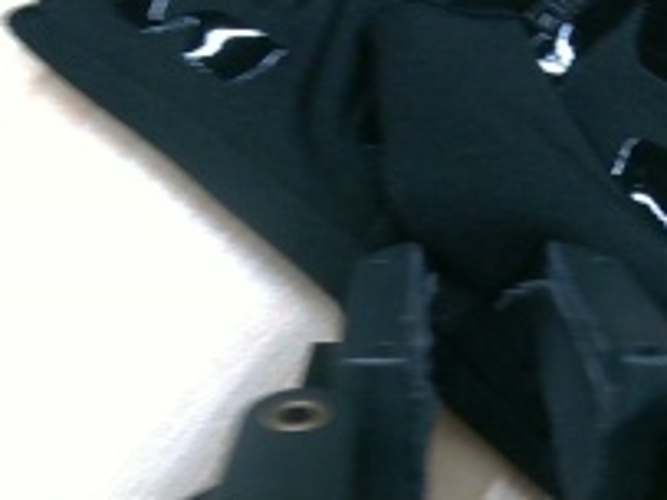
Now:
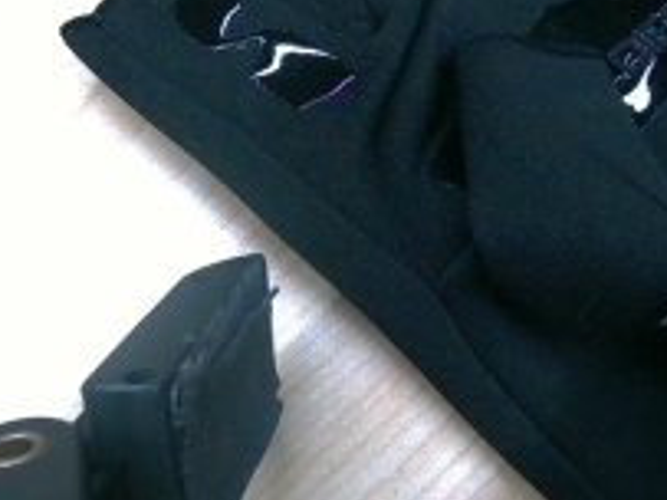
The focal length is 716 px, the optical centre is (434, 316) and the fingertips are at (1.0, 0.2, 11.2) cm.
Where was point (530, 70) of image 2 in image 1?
[448, 35]
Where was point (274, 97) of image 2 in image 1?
[206, 73]
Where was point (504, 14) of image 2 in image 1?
out of view
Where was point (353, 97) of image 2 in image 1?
[280, 69]
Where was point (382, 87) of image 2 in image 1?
[307, 58]
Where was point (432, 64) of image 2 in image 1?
[354, 33]
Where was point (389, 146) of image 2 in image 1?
[314, 113]
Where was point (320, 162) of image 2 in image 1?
[252, 133]
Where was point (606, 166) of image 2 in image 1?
[523, 119]
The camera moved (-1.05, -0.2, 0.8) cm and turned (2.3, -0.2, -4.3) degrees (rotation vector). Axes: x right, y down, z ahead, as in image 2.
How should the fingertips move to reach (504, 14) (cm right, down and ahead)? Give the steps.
Same point in image 1: out of view, so can't triangulate
Depth ≈ 11.7 cm
Right of the camera = (x - centre x) · depth / focal length = (504 - 434) · 11.7 / 716 = 1.1 cm
Down from the camera = (y - centre y) · depth / focal length = (14 - 316) · 11.7 / 716 = -4.9 cm
From the fingertips = (right, down, depth) - fingertips = (1.1, -4.9, 11.7) - (1.0, 0.2, 11.2) = (0.1, -5.1, 0.5) cm
Is that point where the fingertips would close? no
